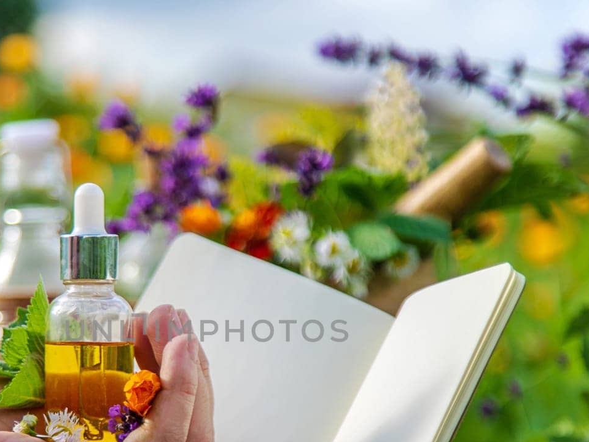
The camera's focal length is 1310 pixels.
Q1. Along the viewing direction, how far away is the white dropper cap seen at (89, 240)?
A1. Approximately 0.476 metres

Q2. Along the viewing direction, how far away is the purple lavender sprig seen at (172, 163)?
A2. Approximately 0.679 metres

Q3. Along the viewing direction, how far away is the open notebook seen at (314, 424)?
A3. Approximately 0.517 metres

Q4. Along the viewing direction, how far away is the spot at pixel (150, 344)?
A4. Approximately 0.488 metres

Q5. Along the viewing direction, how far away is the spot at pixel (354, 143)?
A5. Approximately 0.742 metres

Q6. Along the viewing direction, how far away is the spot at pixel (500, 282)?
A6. Approximately 0.461 metres

